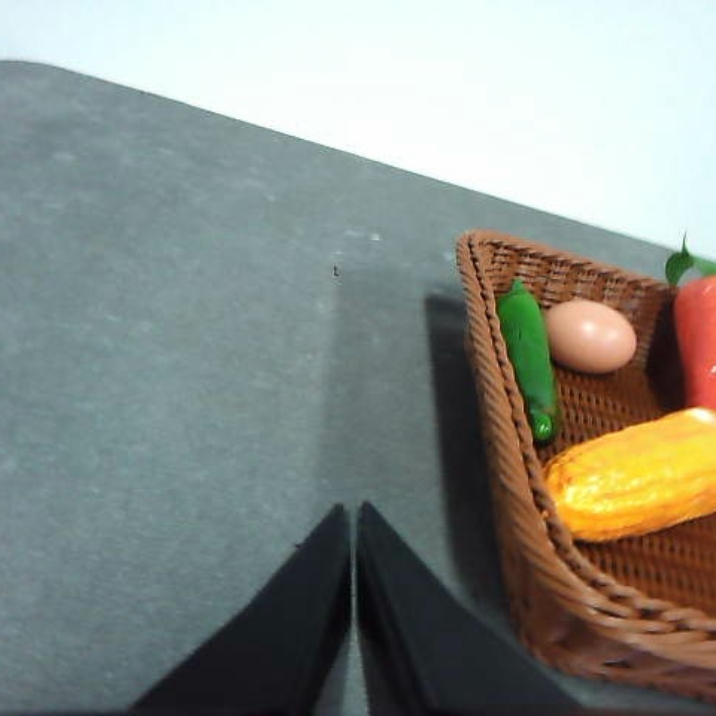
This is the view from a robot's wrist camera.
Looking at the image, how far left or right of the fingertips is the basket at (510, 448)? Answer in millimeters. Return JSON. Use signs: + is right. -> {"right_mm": 58}
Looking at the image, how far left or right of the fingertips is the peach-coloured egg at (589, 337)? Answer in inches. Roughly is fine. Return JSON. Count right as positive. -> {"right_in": 6}
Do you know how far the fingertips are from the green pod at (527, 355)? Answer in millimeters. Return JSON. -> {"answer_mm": 266}
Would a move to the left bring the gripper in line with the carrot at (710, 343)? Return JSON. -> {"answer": false}
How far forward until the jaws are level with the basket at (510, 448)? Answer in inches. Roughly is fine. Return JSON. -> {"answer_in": 5}
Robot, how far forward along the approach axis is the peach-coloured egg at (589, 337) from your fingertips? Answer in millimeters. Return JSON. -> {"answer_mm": 283}
